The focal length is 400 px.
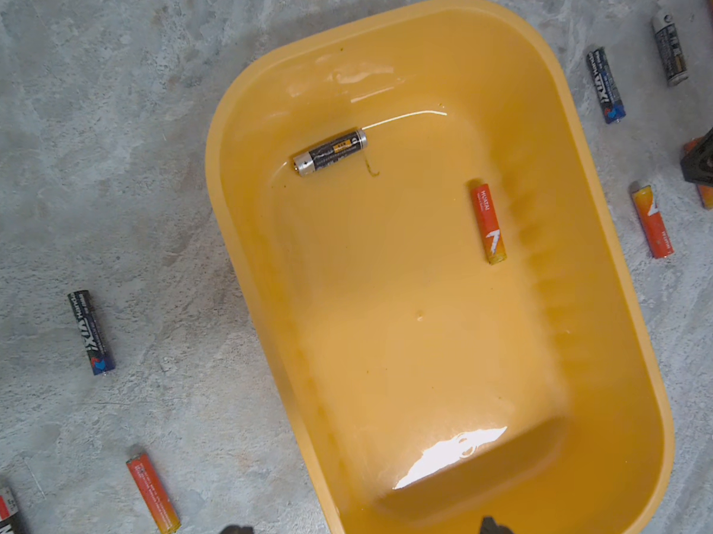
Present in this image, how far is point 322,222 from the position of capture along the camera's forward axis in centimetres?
22.8

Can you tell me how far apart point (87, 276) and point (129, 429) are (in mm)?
80

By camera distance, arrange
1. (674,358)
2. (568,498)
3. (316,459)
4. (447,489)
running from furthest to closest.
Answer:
(674,358), (447,489), (568,498), (316,459)

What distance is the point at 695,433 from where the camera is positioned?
24.2 cm

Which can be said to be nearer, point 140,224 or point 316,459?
point 316,459

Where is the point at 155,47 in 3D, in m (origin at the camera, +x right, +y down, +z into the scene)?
(-0.107, -0.109, 0.231)

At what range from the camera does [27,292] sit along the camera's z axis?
214 mm

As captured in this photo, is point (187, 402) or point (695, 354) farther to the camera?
point (695, 354)

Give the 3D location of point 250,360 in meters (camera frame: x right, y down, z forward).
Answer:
(-0.059, 0.050, 0.221)

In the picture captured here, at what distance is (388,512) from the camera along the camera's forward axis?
0.702 feet

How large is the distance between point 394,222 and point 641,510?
0.588ft

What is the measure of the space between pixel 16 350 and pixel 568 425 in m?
0.308

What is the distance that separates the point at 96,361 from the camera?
20.5 centimetres

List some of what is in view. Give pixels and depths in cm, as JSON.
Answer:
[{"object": "yellow storage box", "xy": [642, 335], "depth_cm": 18.1}]

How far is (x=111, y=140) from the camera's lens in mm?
225

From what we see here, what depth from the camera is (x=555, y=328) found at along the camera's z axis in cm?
22.9

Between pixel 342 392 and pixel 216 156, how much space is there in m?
0.129

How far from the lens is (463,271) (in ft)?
0.767
